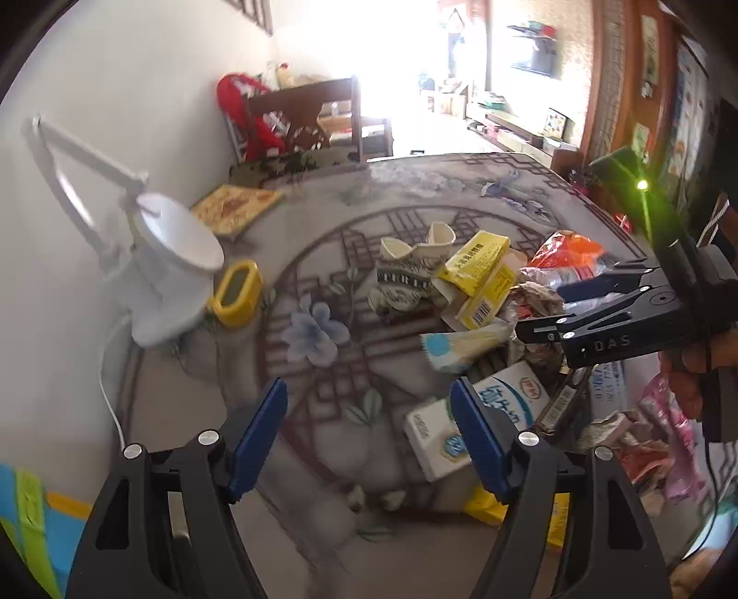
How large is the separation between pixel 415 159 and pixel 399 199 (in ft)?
0.682

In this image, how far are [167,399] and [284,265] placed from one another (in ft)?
0.754

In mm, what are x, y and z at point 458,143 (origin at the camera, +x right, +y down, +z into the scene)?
(1024, -1919, 2745)

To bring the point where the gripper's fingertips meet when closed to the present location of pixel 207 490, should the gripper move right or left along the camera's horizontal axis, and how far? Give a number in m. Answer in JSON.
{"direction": "left", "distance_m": 0.040}

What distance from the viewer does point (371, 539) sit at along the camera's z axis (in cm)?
16.2

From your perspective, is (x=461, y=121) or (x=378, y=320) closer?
(x=378, y=320)

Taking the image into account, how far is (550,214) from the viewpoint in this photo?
1.347 ft

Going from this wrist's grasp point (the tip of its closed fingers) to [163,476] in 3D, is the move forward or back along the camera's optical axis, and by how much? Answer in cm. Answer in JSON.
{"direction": "back", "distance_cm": 7.4}

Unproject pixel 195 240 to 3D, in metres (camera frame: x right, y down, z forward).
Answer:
(-0.242, -0.097, 0.333)

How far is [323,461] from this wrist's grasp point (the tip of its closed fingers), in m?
0.123

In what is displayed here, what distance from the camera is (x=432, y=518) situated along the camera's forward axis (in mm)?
170

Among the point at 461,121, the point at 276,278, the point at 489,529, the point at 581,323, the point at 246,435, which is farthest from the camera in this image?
the point at 461,121

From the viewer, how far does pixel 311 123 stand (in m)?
0.808

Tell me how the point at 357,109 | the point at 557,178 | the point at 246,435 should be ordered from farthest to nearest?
the point at 357,109
the point at 557,178
the point at 246,435

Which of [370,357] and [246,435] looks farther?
[370,357]

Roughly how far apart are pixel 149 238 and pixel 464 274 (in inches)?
13.51

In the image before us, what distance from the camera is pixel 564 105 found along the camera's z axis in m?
1.757

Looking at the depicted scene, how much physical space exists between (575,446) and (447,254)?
21.7cm

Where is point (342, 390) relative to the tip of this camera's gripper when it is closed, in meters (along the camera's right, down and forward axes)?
(-0.024, 0.037, 0.118)

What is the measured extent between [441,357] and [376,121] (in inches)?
81.71

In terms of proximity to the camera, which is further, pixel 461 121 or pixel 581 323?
pixel 461 121

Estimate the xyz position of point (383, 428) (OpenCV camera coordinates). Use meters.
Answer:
(0.012, 0.098, 0.222)

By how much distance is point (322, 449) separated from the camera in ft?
0.702

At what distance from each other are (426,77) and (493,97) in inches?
64.70

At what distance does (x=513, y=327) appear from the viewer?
221 mm

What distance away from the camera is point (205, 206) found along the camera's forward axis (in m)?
0.514

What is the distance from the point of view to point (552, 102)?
1900 mm
